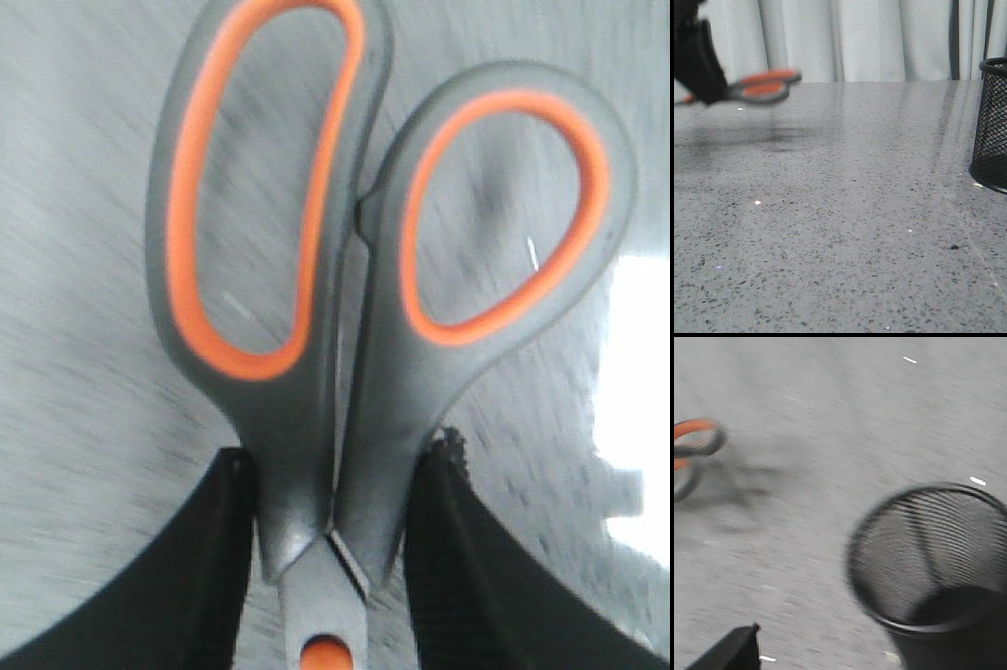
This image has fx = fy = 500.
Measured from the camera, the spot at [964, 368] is 0.499 metres away.
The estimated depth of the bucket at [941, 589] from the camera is 0.321 metres.
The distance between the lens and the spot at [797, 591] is 0.375 metres.
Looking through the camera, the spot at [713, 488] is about 0.495 metres away.
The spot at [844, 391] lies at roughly 0.540 metres from the camera.
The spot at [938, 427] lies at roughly 0.450 metres from the camera.
